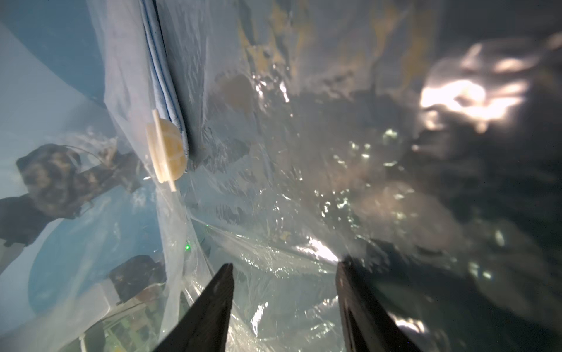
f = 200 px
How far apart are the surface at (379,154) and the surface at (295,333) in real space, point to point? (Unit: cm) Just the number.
14.5
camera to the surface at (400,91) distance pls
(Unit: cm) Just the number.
5.4
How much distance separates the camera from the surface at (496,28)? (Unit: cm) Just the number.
3.9
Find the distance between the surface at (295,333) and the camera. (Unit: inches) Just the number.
5.7
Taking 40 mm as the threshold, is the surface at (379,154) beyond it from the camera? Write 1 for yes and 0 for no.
1
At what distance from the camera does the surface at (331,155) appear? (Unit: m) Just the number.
0.077
